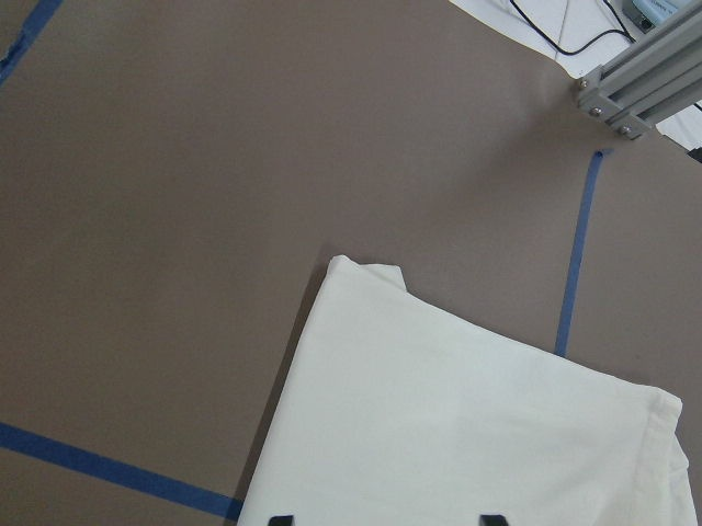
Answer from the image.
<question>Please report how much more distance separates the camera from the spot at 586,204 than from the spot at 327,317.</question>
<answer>Approx. 0.104 m</answer>
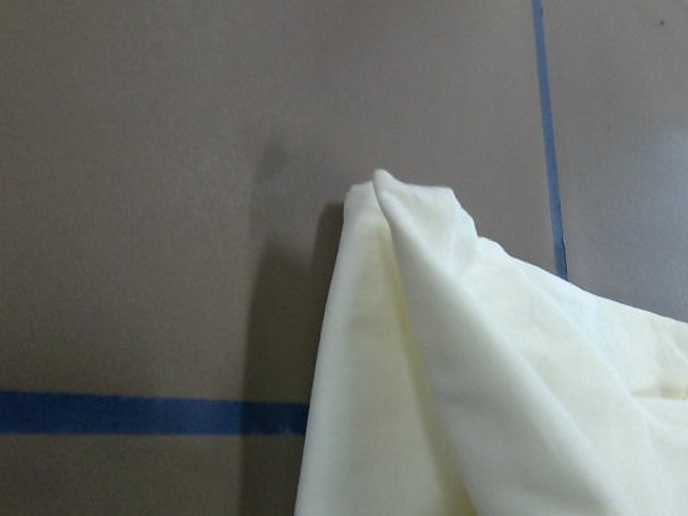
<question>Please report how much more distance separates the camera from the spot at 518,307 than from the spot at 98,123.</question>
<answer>Approx. 0.078 m</answer>
